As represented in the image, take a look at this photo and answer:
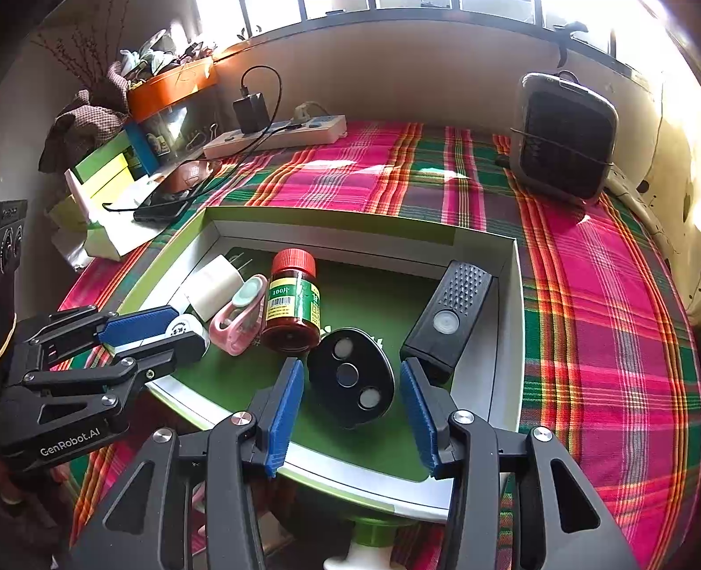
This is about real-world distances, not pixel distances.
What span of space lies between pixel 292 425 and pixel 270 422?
1.7 cm

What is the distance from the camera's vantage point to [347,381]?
11.7 cm

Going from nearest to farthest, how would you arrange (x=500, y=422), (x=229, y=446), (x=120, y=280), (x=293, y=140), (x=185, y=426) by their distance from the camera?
(x=229, y=446)
(x=500, y=422)
(x=185, y=426)
(x=120, y=280)
(x=293, y=140)

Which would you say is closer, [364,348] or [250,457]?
[250,457]

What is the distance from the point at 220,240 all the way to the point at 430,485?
244 mm

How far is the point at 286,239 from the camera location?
0.207 meters

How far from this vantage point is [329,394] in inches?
4.72

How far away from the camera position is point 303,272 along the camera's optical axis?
0.153m

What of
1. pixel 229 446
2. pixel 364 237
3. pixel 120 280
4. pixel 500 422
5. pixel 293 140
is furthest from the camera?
pixel 293 140

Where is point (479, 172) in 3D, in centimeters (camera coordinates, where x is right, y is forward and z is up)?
(14.4, 26.7, 12.7)

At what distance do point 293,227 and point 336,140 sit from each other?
0.779 ft

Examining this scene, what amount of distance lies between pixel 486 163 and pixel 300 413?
1.074 ft

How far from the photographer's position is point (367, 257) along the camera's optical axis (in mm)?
189

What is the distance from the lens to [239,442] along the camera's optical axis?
0.065 metres

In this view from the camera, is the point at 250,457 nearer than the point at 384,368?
Yes

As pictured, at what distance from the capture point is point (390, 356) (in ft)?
0.466

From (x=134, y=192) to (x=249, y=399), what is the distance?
348 mm

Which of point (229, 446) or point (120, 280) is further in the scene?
point (120, 280)

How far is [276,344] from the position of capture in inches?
5.46

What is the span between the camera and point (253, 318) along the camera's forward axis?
0.155 metres

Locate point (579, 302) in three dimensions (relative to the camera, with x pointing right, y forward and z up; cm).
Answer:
(16.4, 14.6, -1.1)

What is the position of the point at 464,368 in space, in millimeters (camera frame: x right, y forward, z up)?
(60, 131, -43)

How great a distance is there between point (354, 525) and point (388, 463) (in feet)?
0.116
